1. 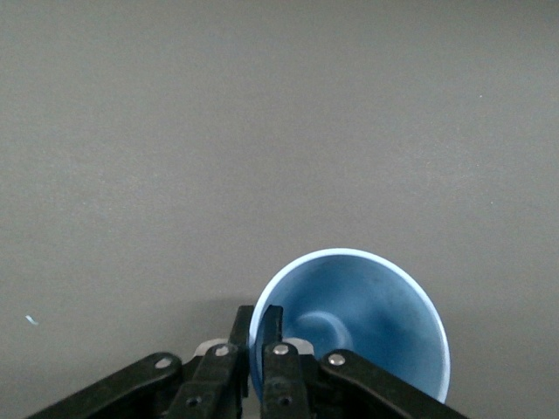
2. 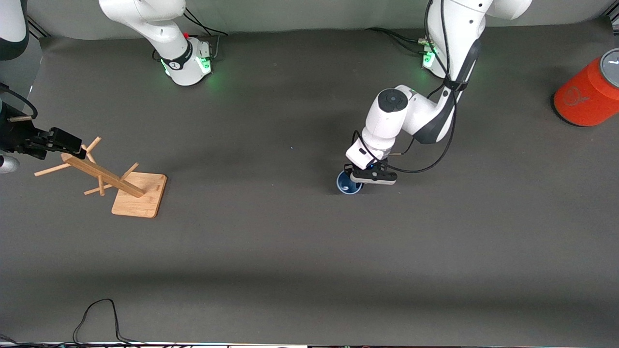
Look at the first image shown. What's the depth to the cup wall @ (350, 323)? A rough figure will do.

Somewhere near 8 inches.

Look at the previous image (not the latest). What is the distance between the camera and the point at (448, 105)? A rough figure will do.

That's 11 inches.

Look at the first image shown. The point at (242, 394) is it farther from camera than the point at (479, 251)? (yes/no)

no

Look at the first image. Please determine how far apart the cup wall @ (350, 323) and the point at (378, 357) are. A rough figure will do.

I'd say 1 inch.

